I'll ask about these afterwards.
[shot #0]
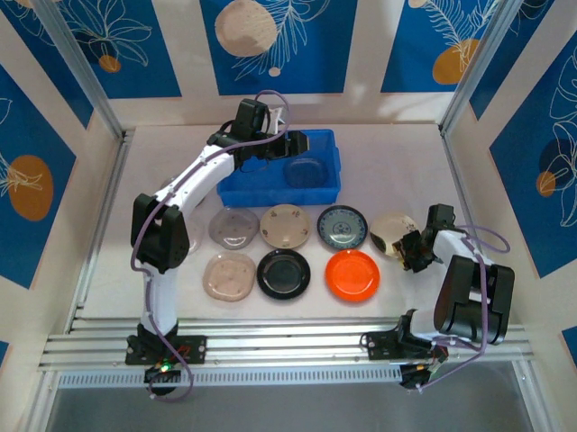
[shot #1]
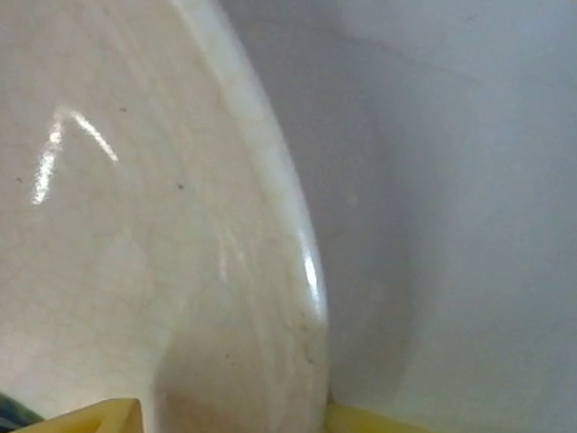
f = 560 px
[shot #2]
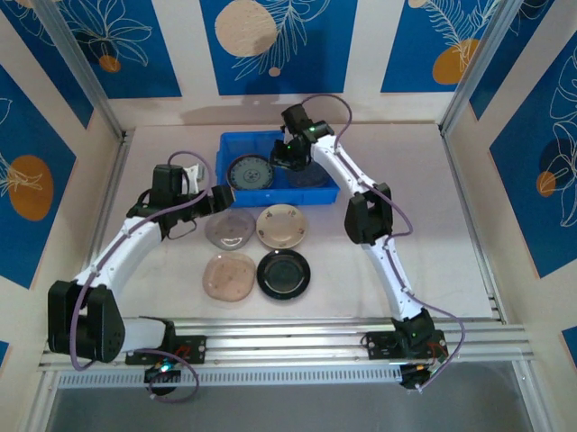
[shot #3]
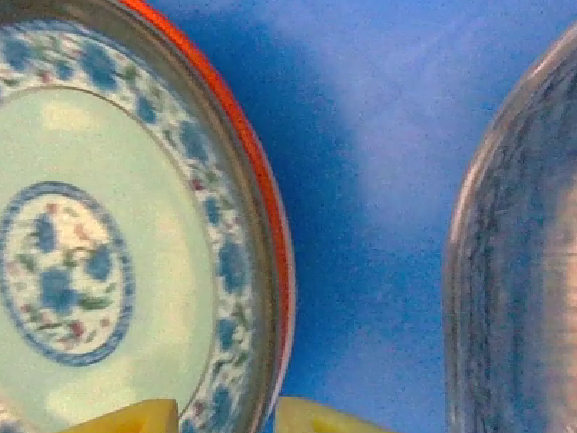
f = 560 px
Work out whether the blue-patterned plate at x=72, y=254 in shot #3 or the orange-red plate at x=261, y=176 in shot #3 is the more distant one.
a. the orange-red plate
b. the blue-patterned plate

b

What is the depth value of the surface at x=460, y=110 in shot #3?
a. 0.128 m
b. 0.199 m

a

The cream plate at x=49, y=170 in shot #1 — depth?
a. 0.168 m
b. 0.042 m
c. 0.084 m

c

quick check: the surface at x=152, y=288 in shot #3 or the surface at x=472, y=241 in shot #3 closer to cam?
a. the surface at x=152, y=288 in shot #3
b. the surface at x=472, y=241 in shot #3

b

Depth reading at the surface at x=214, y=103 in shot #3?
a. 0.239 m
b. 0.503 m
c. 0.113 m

c

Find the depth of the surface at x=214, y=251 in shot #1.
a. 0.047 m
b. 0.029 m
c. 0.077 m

c

